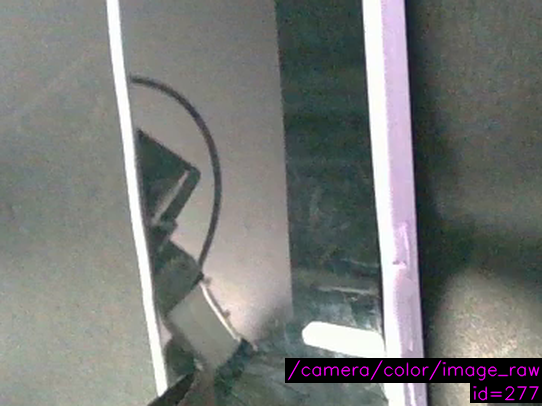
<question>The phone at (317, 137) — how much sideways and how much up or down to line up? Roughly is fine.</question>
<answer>left 1 centimetre / up 3 centimetres</answer>
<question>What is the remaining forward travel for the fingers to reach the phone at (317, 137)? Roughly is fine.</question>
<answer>3 centimetres</answer>
